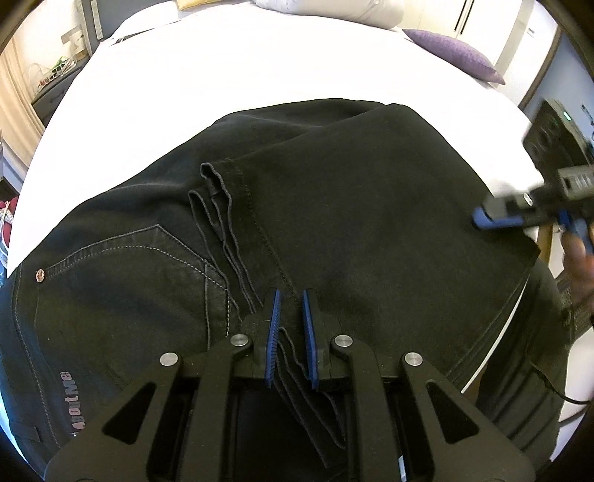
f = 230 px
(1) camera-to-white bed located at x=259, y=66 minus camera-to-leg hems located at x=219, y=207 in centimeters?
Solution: 18.4 centimeters
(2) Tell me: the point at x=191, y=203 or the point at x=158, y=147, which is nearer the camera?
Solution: The point at x=191, y=203
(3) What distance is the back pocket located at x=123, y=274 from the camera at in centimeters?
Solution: 13.0 centimeters
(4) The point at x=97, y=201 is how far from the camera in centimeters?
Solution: 14.4 centimeters
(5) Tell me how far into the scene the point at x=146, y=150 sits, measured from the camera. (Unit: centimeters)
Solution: 22.6 centimeters
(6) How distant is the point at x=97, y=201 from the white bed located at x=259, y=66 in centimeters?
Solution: 36.0 centimeters
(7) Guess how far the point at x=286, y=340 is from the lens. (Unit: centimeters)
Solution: 11.6 centimeters
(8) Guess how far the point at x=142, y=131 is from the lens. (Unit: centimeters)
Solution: 24.2 centimeters
